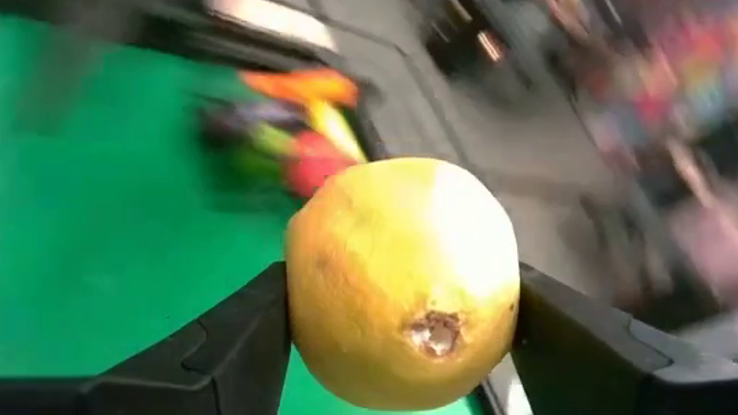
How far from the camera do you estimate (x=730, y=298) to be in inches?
101.69

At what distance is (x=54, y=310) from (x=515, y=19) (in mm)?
3629

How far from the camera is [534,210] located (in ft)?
9.948

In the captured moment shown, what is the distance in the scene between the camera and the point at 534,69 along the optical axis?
146.11 inches

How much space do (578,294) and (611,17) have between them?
163.31 inches

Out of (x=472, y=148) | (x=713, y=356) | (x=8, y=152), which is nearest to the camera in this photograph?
(x=713, y=356)

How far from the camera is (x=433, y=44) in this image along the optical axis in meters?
3.465

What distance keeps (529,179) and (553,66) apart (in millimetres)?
1111

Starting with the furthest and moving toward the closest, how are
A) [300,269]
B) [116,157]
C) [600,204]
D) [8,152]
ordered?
[600,204], [116,157], [8,152], [300,269]

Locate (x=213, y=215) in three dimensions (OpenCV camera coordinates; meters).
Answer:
(-0.148, 0.008, 0.423)

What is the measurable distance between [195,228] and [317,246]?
34.7 cm

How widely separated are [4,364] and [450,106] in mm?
3107

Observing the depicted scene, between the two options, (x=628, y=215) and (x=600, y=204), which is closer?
(x=628, y=215)

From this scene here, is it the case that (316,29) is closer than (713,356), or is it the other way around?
(713,356)

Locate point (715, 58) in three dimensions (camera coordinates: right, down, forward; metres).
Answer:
(2.555, -1.099, 3.283)

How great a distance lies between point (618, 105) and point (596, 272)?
1.610 metres

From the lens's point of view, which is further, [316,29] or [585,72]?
[585,72]

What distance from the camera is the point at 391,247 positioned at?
0.276 feet

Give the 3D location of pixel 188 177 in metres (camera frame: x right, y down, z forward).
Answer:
(-0.174, -0.029, 0.431)

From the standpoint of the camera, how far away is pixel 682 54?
3414mm

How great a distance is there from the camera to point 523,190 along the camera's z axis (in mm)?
3097

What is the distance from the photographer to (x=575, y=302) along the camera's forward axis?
0.082 metres

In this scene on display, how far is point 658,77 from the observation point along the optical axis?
11.690ft
